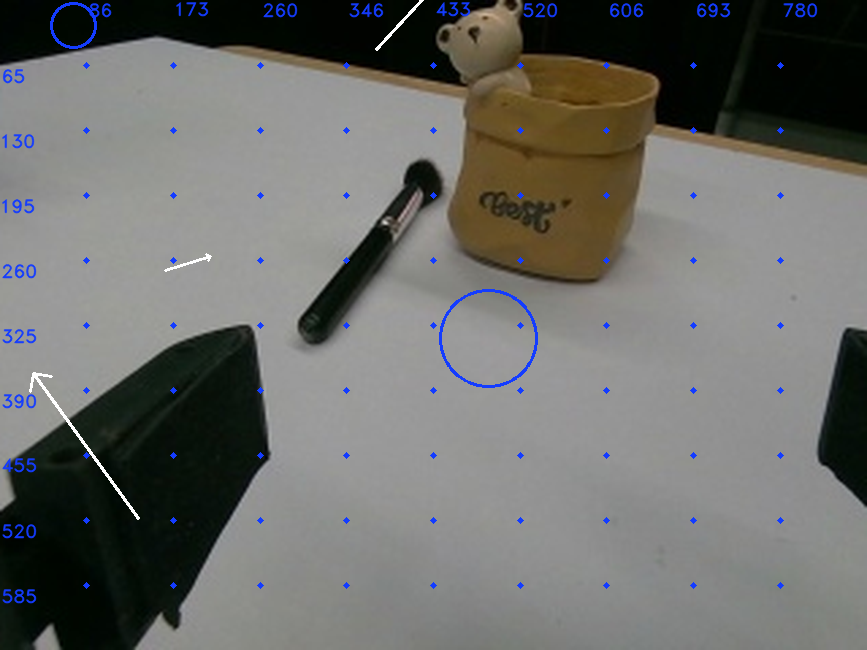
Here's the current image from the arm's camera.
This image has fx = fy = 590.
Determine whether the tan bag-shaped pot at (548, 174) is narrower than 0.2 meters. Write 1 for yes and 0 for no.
1
